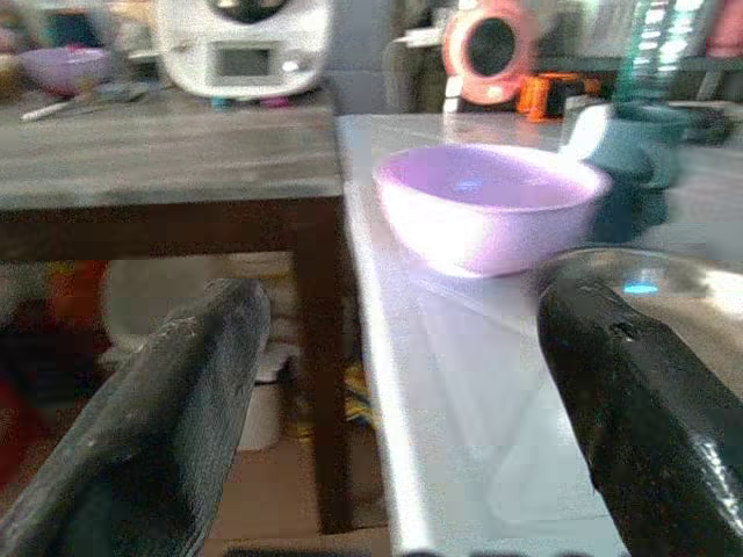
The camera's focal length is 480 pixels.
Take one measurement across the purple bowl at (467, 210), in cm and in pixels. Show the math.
Actual size ≈ 12.5 cm
Edge pixels: (384, 210), (594, 210)
Size in the image = 594 - 384 = 210 px
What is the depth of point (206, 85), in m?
0.78
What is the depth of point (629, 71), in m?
0.76
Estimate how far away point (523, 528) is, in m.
0.16
